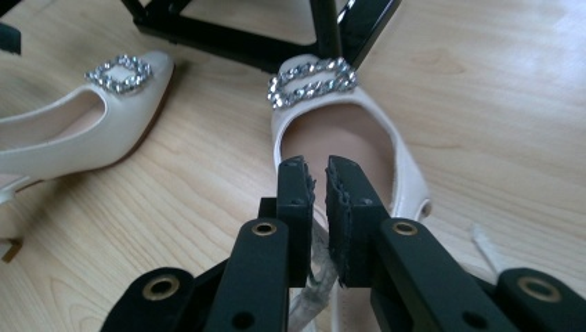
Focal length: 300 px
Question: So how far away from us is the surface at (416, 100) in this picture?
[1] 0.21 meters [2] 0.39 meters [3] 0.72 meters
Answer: 1

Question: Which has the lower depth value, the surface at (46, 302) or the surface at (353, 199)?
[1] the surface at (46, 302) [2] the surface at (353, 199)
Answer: 2

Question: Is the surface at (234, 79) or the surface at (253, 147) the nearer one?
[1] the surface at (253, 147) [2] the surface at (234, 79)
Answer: 1

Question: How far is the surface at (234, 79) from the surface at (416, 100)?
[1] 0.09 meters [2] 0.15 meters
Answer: 2

